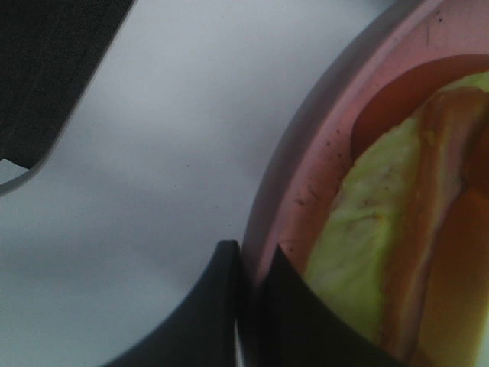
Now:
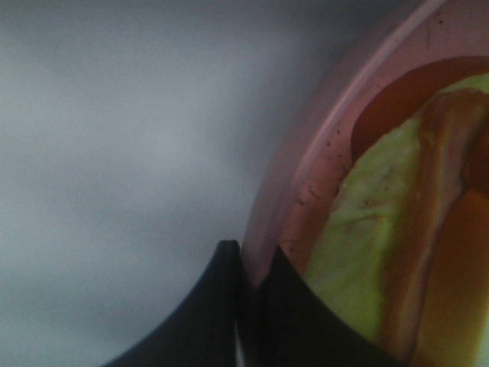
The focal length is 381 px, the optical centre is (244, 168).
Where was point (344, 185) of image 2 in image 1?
moved
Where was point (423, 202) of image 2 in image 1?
moved
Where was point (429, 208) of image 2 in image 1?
moved
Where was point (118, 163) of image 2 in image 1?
hidden
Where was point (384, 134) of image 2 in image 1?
moved
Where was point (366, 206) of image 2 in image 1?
moved
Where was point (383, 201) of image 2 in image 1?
moved
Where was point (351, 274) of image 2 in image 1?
moved
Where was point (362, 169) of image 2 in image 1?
moved
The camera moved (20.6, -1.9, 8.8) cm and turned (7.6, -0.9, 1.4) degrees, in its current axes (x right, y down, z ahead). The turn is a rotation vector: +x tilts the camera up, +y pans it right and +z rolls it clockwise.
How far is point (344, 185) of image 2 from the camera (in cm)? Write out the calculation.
Match in image 1: it moved, so can't triangulate
Depth by eye ≈ 10.9 cm
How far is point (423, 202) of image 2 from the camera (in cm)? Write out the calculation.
Match in image 1: it moved, so can't triangulate
Depth by eye ≈ 10.8 cm
